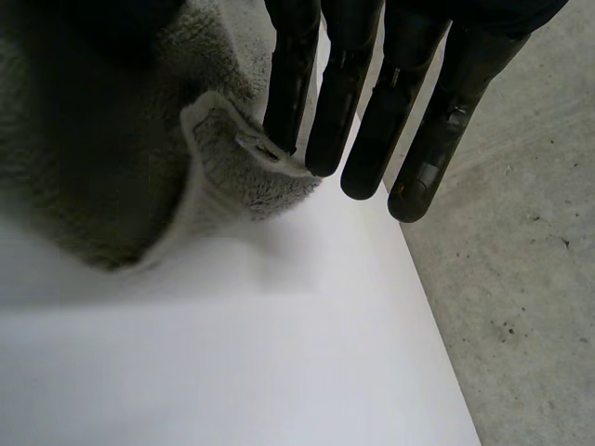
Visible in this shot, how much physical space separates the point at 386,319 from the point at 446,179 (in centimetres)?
26.4

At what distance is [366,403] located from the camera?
0.689 ft

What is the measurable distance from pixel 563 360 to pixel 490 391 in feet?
0.28

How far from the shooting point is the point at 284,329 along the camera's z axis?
17.1cm

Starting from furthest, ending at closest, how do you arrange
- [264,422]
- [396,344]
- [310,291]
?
[396,344]
[310,291]
[264,422]

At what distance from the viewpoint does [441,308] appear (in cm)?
46.7

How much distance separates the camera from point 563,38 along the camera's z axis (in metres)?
0.44

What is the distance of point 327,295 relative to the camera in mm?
223

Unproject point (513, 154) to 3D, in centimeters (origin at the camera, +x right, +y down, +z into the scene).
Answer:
(27.1, -8.1, 44.9)

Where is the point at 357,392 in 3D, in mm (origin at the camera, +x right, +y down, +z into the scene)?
(36, 97, 205)

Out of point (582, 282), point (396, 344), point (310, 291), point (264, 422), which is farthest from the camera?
point (582, 282)

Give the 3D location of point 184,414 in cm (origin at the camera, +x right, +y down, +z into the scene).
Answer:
(-3.4, 6.0, 11.2)

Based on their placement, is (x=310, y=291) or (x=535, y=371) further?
(x=535, y=371)

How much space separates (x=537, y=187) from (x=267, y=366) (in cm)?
42.3

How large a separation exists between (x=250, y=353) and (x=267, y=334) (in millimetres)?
15

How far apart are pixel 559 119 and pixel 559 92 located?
3.4cm

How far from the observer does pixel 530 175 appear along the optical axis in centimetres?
43.7

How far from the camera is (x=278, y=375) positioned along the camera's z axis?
0.15 m

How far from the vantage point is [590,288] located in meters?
0.39

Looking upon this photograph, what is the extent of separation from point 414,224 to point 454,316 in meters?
0.13

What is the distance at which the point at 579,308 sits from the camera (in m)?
0.39

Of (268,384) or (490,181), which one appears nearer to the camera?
(268,384)

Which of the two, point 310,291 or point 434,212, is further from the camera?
point 434,212
